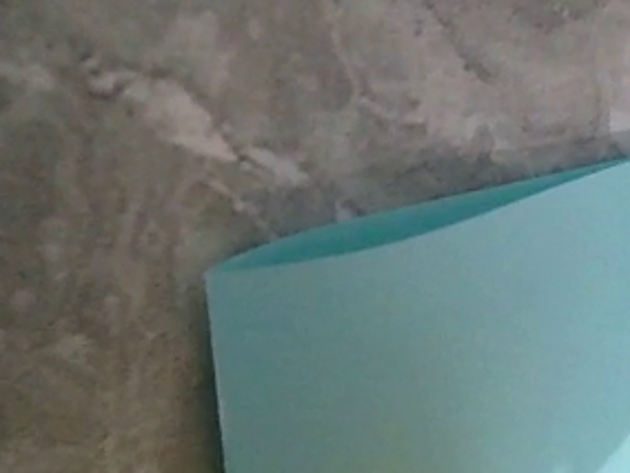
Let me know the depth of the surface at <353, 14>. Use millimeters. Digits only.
67
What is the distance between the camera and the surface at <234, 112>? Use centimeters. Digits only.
6.4
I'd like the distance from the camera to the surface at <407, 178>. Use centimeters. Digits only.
7.4
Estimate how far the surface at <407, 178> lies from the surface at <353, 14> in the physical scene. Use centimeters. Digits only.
1.4
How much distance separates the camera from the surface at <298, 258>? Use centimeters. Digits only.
6.9
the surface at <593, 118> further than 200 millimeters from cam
no
